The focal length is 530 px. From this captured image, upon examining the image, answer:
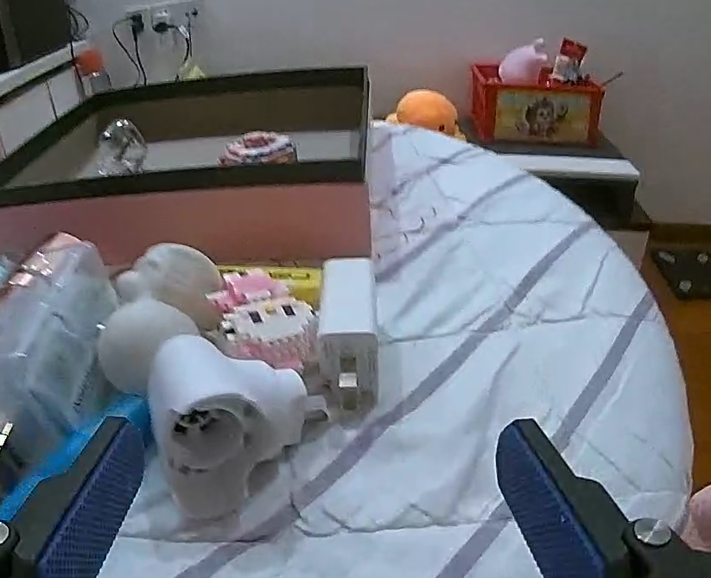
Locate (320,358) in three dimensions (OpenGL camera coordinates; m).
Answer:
(-0.013, -0.026, -0.201)

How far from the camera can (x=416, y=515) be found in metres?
0.167

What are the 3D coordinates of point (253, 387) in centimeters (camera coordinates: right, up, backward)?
(-3.3, -3.2, -16.9)

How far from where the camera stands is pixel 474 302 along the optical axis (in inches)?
10.19

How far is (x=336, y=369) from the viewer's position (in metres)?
0.202

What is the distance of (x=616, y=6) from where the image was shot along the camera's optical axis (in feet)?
4.022

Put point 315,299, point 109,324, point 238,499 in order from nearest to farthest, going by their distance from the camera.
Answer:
point 238,499 < point 109,324 < point 315,299

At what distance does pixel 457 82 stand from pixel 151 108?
1116mm

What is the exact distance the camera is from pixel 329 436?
0.646ft

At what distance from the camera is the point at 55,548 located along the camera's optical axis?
6.5 cm

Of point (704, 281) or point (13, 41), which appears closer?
point (13, 41)

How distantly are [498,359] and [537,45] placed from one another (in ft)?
4.022

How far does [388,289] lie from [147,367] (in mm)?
127

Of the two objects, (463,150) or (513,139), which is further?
(513,139)

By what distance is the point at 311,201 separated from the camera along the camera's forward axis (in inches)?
11.14

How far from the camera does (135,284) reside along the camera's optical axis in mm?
221

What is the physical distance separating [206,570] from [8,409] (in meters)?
0.095
